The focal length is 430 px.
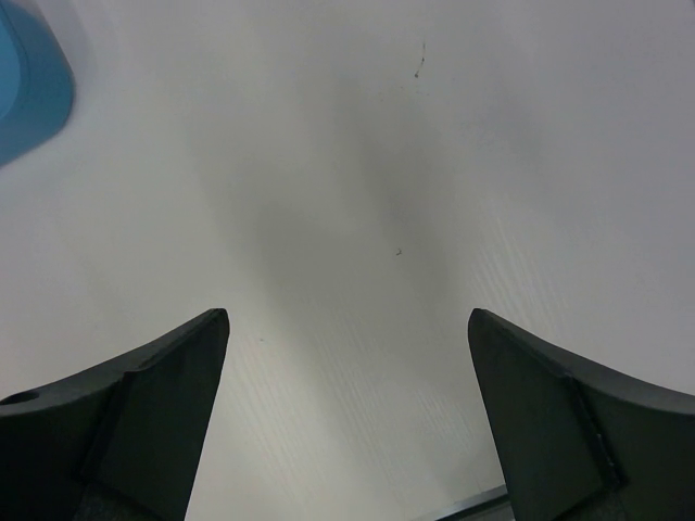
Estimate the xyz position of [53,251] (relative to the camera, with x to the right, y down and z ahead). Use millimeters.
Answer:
(-224, -10, 315)

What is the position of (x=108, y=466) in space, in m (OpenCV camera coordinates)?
(-0.045, 0.037, 0.077)

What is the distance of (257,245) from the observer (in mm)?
304

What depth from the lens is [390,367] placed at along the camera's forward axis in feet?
0.998

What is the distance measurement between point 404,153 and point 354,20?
9.6cm

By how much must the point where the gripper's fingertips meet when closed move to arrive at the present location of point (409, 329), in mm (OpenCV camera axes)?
(43, 26, 152)

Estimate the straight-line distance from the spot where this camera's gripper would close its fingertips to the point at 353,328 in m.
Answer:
0.157

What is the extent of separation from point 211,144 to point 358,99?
0.357 feet

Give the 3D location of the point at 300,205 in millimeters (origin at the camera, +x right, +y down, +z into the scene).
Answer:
(-36, -42, 299)

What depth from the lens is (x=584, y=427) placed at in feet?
0.253

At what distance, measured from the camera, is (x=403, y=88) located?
288 mm

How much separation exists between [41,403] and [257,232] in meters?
0.238

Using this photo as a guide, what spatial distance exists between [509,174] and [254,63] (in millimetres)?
192

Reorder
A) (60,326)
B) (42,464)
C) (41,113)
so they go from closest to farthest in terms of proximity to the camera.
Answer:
(42,464) → (41,113) → (60,326)

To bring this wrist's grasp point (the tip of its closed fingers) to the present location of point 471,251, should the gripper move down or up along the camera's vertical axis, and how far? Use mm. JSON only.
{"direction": "up", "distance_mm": 29}

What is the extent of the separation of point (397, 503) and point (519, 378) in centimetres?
25.3

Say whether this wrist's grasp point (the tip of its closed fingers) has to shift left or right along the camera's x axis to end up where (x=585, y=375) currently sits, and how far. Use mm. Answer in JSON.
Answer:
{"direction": "right", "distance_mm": 50}

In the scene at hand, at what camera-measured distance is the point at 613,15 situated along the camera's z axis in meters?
0.274

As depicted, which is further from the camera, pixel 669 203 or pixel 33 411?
pixel 669 203

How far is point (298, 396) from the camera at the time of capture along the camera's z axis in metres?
0.311

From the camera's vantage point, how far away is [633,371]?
292mm

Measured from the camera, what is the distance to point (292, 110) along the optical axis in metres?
0.294

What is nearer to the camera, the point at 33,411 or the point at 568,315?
the point at 33,411

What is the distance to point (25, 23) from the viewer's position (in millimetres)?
274

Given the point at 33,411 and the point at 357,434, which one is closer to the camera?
the point at 33,411

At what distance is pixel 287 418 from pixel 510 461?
22.8 centimetres

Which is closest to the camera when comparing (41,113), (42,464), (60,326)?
(42,464)
